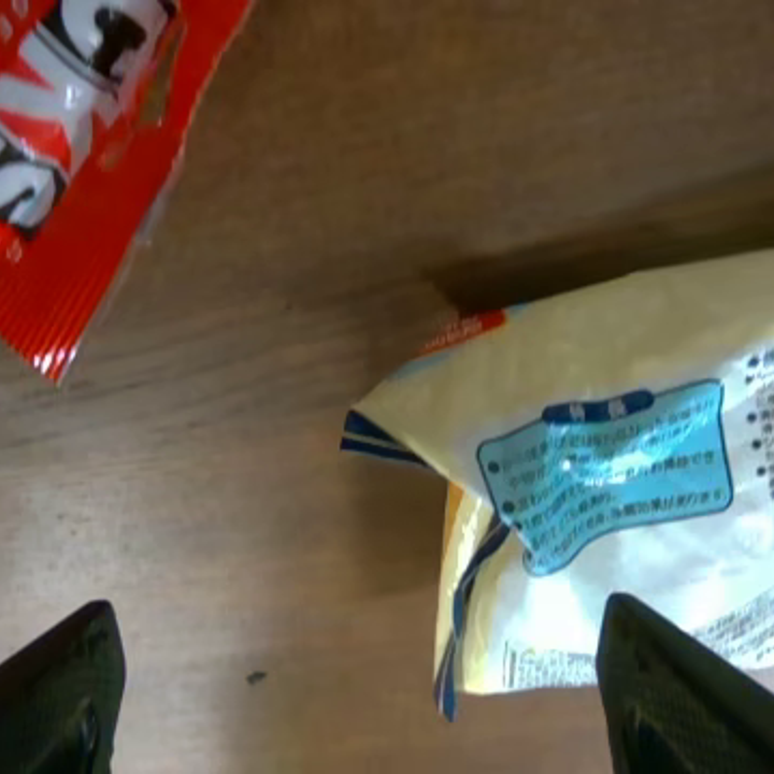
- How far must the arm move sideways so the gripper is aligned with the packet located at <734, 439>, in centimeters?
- right 8.3 cm
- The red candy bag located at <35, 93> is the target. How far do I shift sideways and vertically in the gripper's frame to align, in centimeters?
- left 5.4 cm; up 6.5 cm
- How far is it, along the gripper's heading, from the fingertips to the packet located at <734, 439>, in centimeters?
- approx. 6.3 cm
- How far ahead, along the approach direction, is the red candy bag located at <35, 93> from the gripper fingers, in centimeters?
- approx. 5.6 cm
